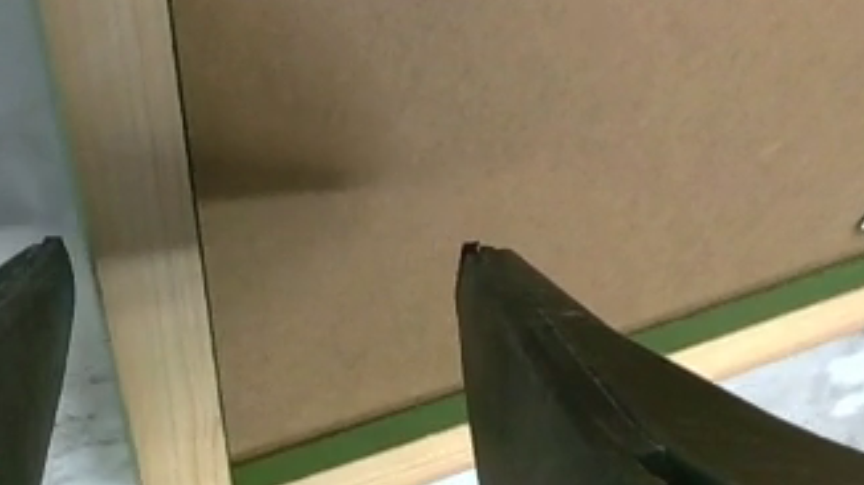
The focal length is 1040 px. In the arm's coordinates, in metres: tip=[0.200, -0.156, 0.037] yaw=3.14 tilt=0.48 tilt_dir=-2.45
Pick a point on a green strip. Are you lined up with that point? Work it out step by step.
Green strip: at (348, 446)
Spot straight below the gripper: (228, 194)
Error right in the picture ≈ 0.020 m
Error up in the picture ≈ -0.065 m
Picture right, in the arm's axes = (cos(yaw), sin(yaw)) = (cos(3.14), sin(3.14)) = (-1.000, 0.002)
Picture up, in the arm's axes = (-sin(yaw), cos(yaw)) = (-0.002, -1.000)
Move = error right * picture right + error up * picture up = 0.020 * (-1.000, 0.002) + (-0.065) * (-0.002, -1.000) = (-0.020, 0.065) m
New position = tip + move = (0.200, -0.156) + (-0.020, 0.065) = (0.180, -0.091) m
Length of the move = sqrt((-0.020)^2 + 0.065^2) = 0.068 m
Lined up (within 0.02 m)? 0.068 >= 0.02, so no
